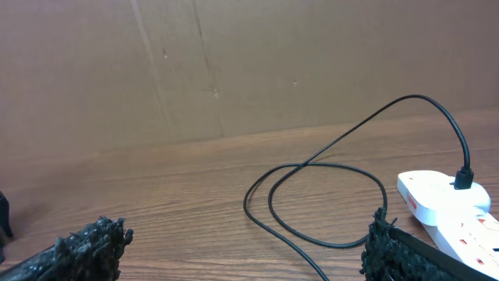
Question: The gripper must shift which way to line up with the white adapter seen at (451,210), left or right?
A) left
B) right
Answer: B

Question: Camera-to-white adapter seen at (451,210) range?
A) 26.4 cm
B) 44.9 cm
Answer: A

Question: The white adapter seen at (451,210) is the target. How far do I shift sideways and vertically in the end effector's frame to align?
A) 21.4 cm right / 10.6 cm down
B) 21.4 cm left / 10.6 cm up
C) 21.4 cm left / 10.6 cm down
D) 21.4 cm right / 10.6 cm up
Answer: A

